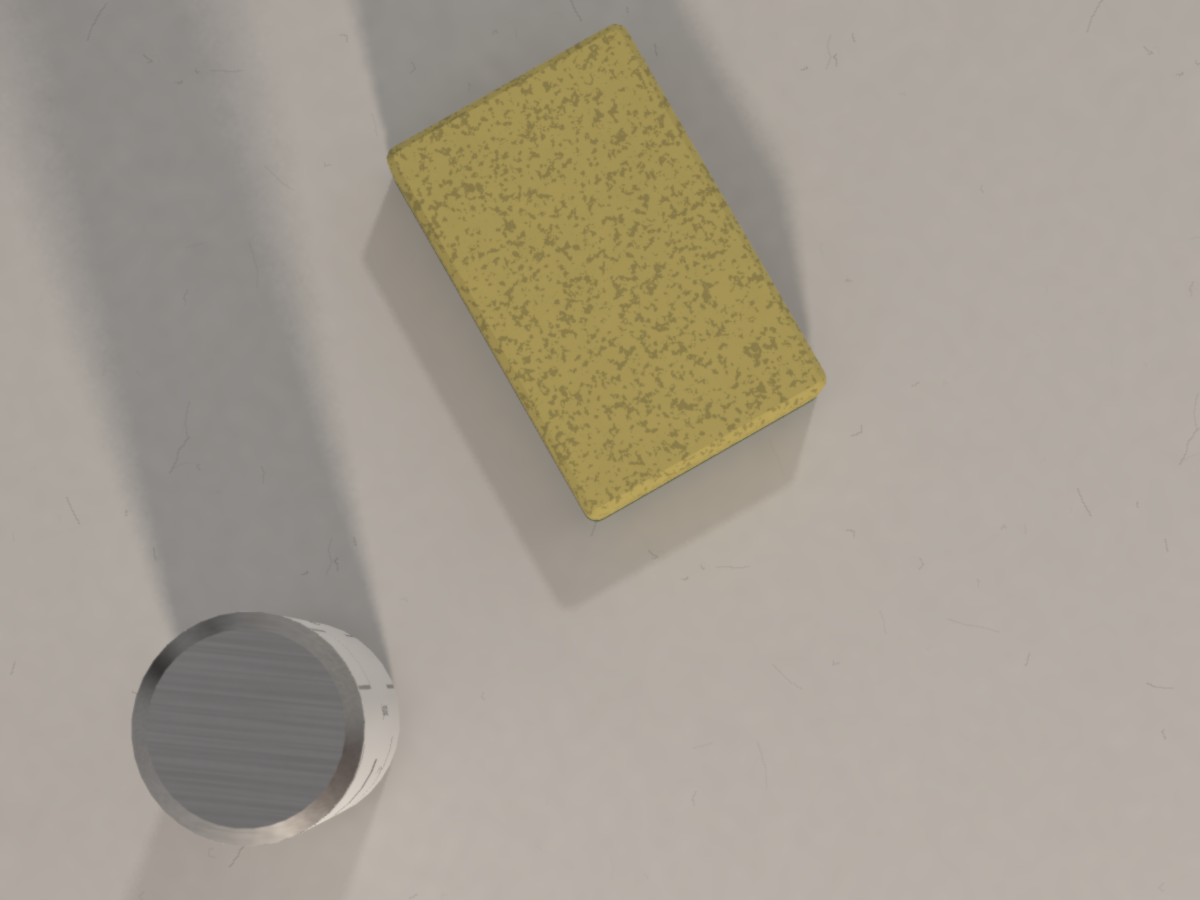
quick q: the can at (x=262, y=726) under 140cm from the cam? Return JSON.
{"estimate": true}
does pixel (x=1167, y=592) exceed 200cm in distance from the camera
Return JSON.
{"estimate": false}
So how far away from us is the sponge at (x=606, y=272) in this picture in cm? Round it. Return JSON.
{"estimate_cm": 82}
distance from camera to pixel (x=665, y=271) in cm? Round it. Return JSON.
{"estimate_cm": 82}
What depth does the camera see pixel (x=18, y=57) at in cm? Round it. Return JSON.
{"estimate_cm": 85}
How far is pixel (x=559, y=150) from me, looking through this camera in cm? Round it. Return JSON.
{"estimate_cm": 82}
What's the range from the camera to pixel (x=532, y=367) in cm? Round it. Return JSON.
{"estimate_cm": 82}
